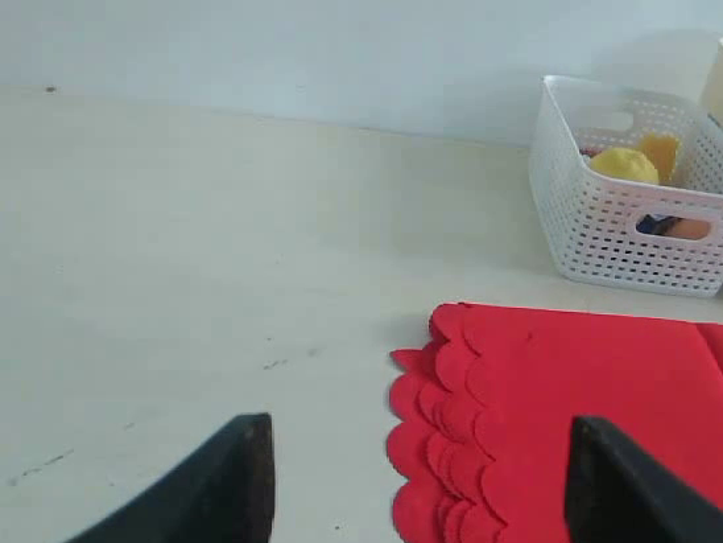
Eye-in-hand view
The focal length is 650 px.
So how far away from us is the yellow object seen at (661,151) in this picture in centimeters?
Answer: ~57.3 centimetres.
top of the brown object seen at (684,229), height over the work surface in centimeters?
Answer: ~6.3 centimetres.
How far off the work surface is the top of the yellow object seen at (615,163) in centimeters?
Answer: ~9.6 centimetres.
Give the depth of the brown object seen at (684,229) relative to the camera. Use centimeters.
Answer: ~46.5 centimetres.
